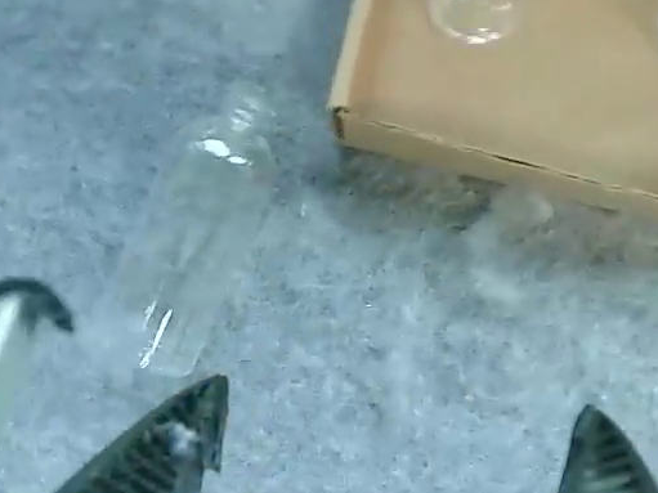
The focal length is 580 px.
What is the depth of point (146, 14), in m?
0.244
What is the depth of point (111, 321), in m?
0.245
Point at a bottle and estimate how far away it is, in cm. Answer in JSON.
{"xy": [192, 240], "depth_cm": 23.9}
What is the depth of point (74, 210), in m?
0.248
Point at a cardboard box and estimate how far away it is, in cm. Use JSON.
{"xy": [564, 108], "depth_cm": 21.4}
